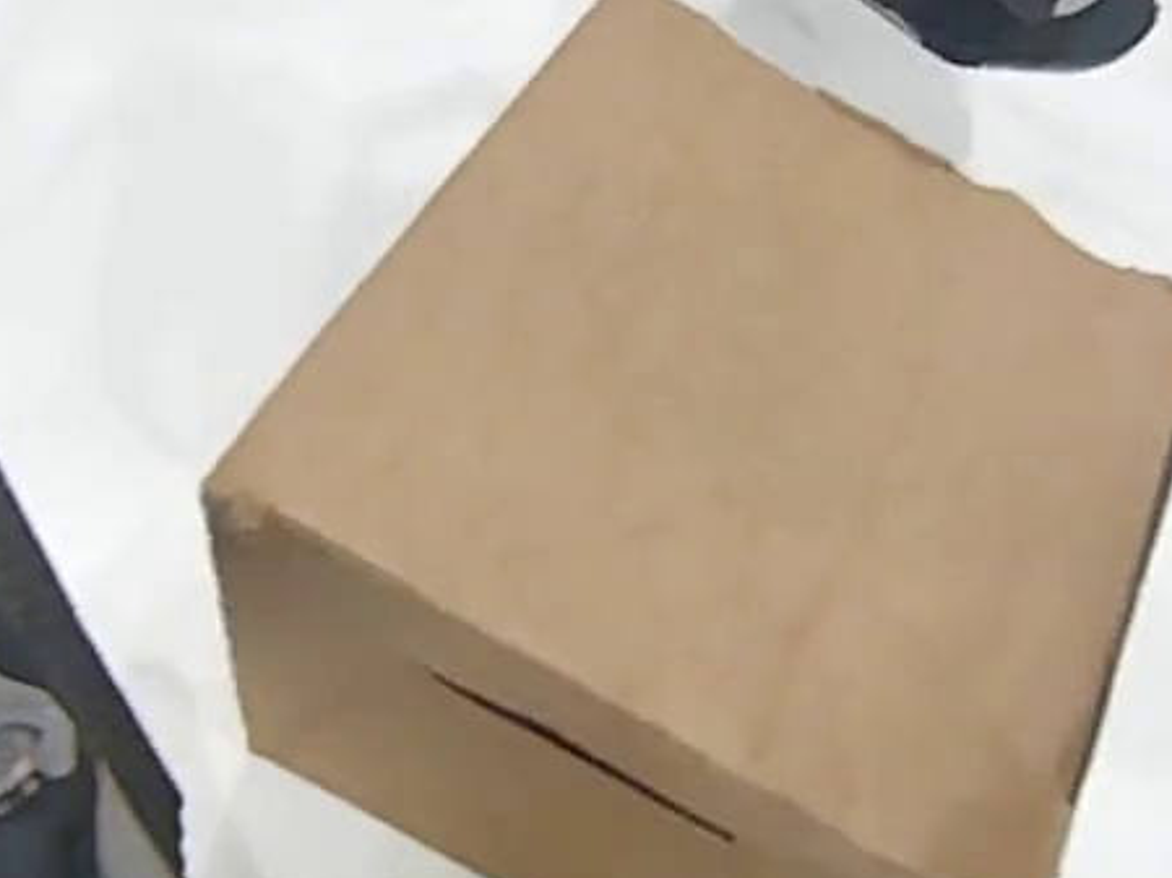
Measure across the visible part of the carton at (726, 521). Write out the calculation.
Real size ≈ 8.0 cm
Edges: (342, 308), (1096, 726)
Apparent size = sqrt((1096 - 342)^2 + (726 - 308)^2) = 862 px
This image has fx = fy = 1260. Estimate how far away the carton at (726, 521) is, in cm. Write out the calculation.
Depth = focal length * real size / apparent size = 1260 * 8.0 / 862 = 11.7 cm
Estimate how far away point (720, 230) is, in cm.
13.1
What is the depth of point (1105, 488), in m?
0.129
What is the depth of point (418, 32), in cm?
24.3
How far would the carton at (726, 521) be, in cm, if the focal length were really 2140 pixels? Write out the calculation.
Depth = focal length * real size / apparent size = 2140 * 8.0 / 862 = 19.9 cm
